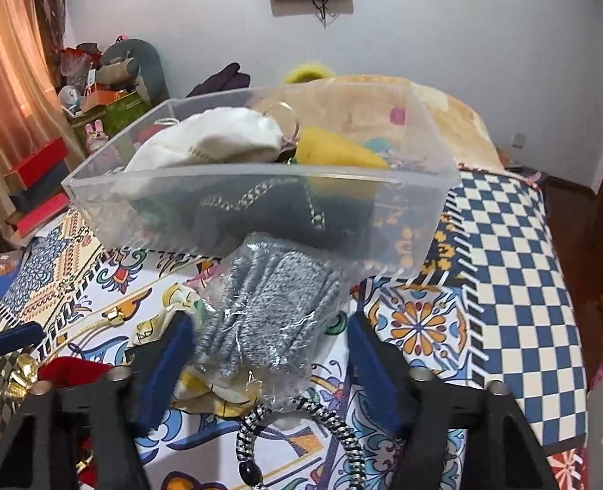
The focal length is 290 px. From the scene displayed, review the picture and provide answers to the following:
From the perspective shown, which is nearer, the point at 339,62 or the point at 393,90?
the point at 393,90

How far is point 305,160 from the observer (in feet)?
0.529

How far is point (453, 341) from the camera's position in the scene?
134mm

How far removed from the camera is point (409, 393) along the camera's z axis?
7.0cm

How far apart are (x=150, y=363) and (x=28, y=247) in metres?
0.913

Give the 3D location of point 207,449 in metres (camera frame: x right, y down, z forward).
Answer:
(-0.041, 0.096, 0.103)

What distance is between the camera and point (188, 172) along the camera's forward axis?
13.5 cm

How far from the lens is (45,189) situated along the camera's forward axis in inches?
29.97

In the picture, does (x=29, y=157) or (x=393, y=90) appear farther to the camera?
(x=29, y=157)

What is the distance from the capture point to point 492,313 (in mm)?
141

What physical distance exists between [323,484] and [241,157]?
0.190m

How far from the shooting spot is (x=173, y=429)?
0.360 ft

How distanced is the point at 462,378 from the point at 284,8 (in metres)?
1.616

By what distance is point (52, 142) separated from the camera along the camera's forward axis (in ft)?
2.494

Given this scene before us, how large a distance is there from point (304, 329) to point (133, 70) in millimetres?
1830

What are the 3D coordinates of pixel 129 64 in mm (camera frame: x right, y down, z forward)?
(-971, -1079, 1207)

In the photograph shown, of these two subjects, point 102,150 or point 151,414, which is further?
point 102,150

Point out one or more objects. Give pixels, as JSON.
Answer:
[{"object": "crinkled clear wrapper", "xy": [276, 301]}, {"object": "clear plastic bin", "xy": [257, 181]}, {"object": "black-and-white braided bracelet", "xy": [299, 463]}]
